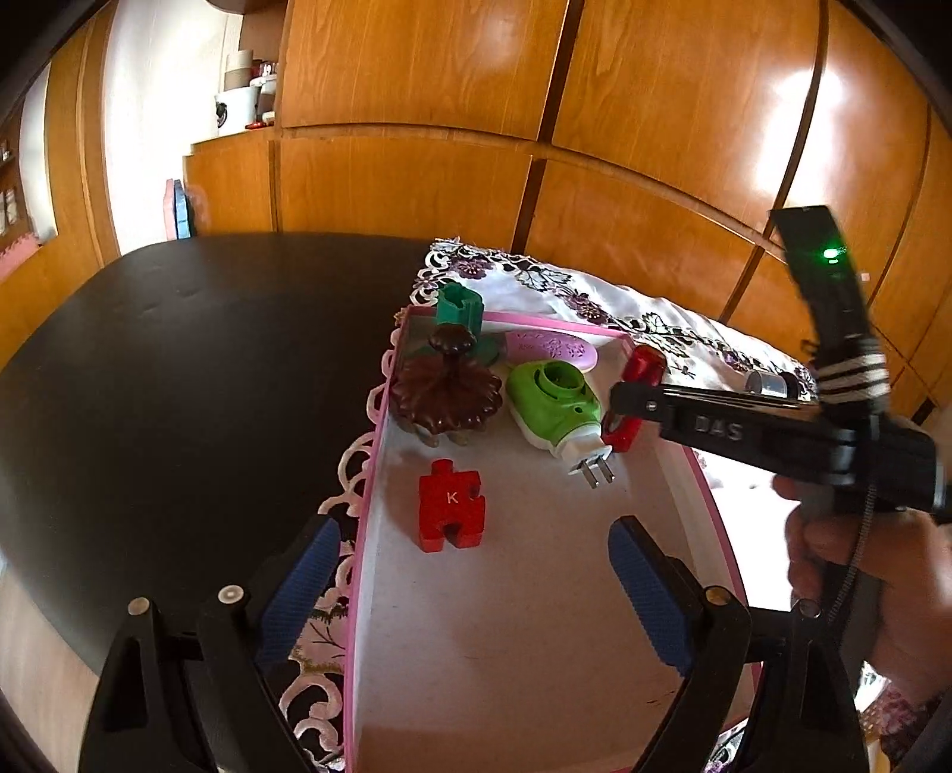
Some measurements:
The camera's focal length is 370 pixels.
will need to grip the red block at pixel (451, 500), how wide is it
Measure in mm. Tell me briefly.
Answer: Just about 32 mm.
